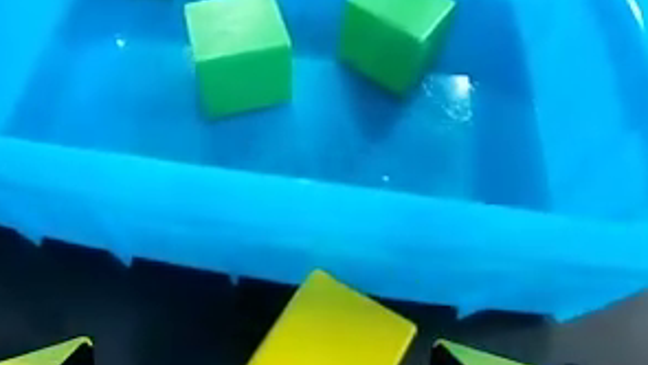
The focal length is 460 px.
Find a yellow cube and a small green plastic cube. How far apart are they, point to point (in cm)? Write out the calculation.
Yellow cube: pixel (334, 346), depth ≈ 10.0 cm
Small green plastic cube: pixel (242, 49), depth ≈ 13.5 cm
Offset in the image plane ≈ 8.0 cm
Depth offset = 13.5 - 10.0 = 3.5 cm
Distance = √(offset in the image plane² + depth offset²) = √(8.0² + 3.5²) = 8.7 cm
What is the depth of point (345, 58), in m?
0.164
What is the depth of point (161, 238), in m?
0.113
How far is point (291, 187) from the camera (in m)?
0.071
